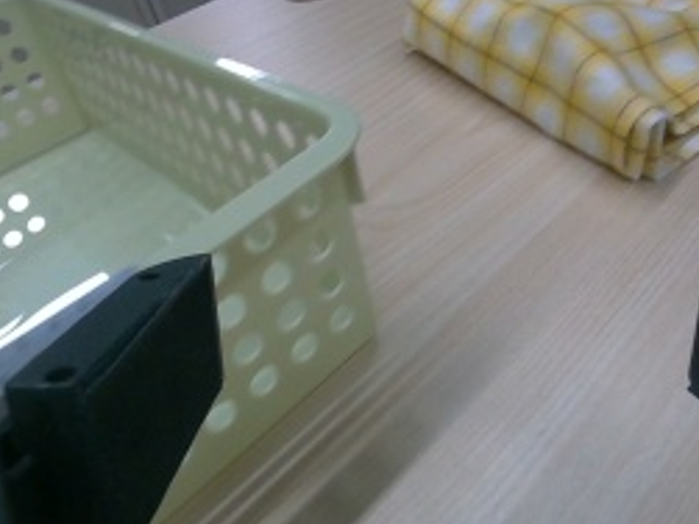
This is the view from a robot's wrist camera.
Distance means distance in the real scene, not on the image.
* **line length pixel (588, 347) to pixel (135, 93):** 0.220 m
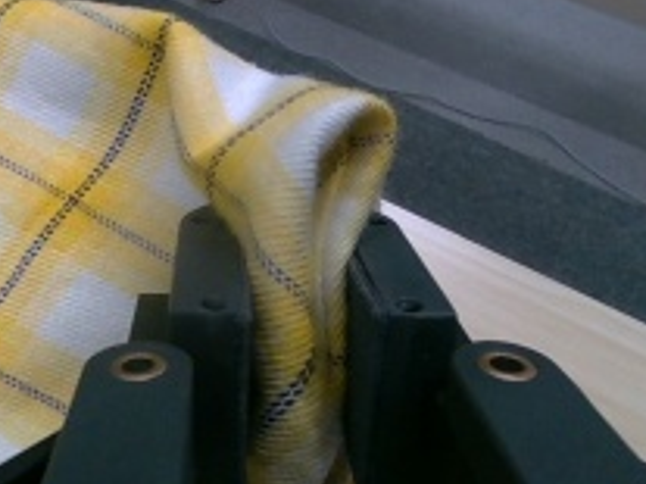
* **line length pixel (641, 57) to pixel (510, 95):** 0.524 m
